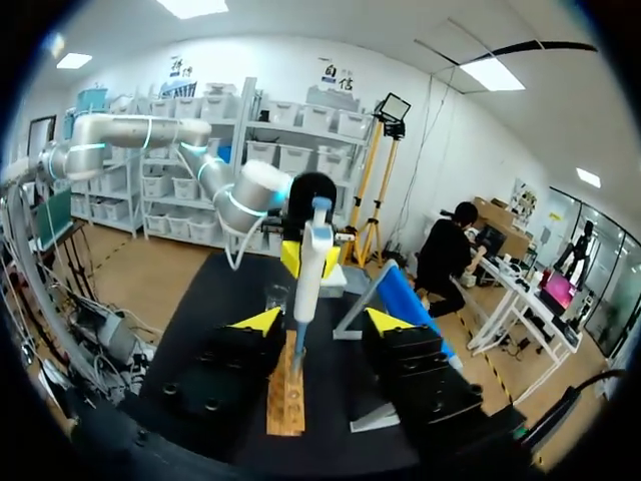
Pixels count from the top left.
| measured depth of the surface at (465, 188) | 264.7 cm |
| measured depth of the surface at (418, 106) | 210.9 cm |
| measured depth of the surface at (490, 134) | 230.6 cm |
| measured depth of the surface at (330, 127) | 186.1 cm |
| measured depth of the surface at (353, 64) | 184.5 cm |
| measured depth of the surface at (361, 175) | 184.9 cm |
